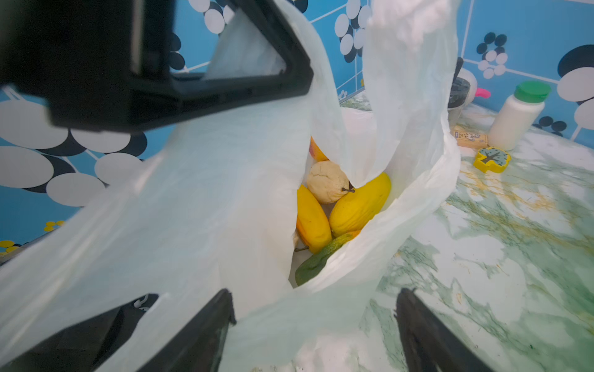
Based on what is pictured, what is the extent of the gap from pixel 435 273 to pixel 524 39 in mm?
466

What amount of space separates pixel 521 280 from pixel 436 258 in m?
0.10

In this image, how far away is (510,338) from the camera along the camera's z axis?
0.23 meters

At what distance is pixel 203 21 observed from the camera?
1.250 ft

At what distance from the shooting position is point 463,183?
373 millimetres

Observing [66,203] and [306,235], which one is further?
[66,203]

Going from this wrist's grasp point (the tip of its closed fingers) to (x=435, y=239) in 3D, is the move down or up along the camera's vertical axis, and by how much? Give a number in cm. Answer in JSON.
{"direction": "down", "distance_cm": 3.1}

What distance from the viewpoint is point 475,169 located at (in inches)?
15.31

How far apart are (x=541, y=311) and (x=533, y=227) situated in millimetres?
117

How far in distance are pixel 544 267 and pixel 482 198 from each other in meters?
0.11

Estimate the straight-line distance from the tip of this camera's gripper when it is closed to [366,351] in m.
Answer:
0.21

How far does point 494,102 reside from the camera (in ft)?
1.60

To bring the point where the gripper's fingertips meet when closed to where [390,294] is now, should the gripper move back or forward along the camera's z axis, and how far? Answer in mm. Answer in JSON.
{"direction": "forward", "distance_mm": 182}

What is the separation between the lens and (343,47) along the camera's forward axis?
1.911 feet

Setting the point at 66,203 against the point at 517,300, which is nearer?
the point at 517,300

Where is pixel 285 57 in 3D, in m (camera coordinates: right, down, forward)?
(-0.011, -0.056, 0.100)

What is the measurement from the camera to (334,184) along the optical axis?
1.073 ft

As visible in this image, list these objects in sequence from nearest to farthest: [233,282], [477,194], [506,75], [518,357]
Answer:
[233,282]
[518,357]
[477,194]
[506,75]

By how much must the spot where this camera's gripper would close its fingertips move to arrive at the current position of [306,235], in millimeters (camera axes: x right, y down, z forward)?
(-3, 22, 210)

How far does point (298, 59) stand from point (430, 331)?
4.64 inches

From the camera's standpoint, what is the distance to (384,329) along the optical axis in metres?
0.25

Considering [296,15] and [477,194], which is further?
[477,194]

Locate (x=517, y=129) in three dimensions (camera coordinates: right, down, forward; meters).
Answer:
(0.364, -0.085, 0.361)

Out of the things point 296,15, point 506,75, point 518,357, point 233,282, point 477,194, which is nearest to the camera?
point 296,15

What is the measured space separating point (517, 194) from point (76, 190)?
0.80 meters

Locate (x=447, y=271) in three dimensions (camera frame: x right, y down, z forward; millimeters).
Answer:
(192, 115, 286)

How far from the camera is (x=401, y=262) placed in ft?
0.99
